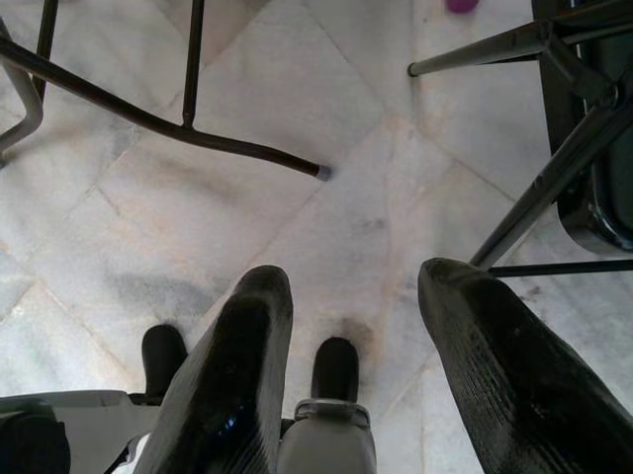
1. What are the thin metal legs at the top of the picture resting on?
They are resting on a pale marbled tile floor.
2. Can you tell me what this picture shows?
It looks down past dark gripper fingers at a pale marbled floor, with thin metal furniture legs on the left and a dark stand-like frame on the right.
3. please estimate depth for the spot at pixel (x=127, y=210)
No need to be exact.
0.71 m.
4. Need the farther of the spot at pixel (x=513, y=210) and the spot at pixel (x=608, y=370) from the camera.
The spot at pixel (x=608, y=370).
5. How far does the pale marbled tile floor at pixel (x=326, y=227) lie from the point of view of this shot? No need to be exact.
0.68 m.
6. How much distance lies between the pale marbled tile floor at pixel (x=326, y=227) and the spot at pixel (x=127, y=210), point to point? No need to be exact.
0.36 m.
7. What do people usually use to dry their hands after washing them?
A towel.
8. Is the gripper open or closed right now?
It's open.
